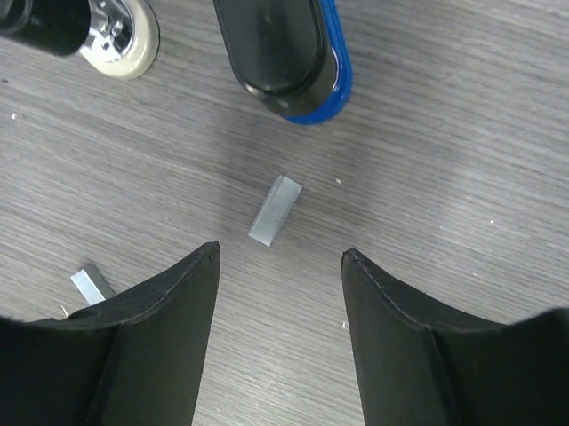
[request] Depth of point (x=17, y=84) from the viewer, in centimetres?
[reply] Seen from the camera, point (x=17, y=84) lies at a depth of 17.5 cm.
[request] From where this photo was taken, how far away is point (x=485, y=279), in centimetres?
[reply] The picture puts point (x=485, y=279) at a depth of 15.8 cm.
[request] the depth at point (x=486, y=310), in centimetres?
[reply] Seen from the camera, point (x=486, y=310) lies at a depth of 16.2 cm.
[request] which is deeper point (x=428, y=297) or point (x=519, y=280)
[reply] Looking at point (x=428, y=297) and point (x=519, y=280), the one further back is point (x=519, y=280).
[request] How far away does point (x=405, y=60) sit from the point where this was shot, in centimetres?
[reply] Point (x=405, y=60) is at a depth of 13.9 cm.
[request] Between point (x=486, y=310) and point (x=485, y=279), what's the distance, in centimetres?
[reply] Measured point to point, point (x=486, y=310) and point (x=485, y=279) are 1.6 cm apart.
